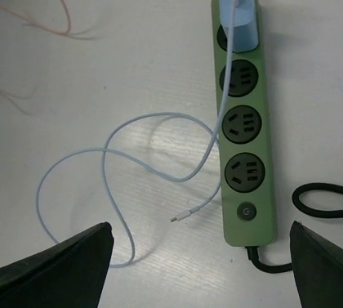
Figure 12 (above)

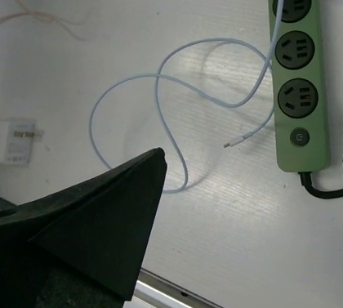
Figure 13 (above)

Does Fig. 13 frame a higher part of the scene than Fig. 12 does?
no

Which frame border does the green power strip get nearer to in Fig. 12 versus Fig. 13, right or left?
left

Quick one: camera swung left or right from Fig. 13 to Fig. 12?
right

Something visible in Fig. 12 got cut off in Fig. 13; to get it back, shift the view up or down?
up

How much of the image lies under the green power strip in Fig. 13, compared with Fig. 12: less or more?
more

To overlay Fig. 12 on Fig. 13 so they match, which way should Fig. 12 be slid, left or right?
right

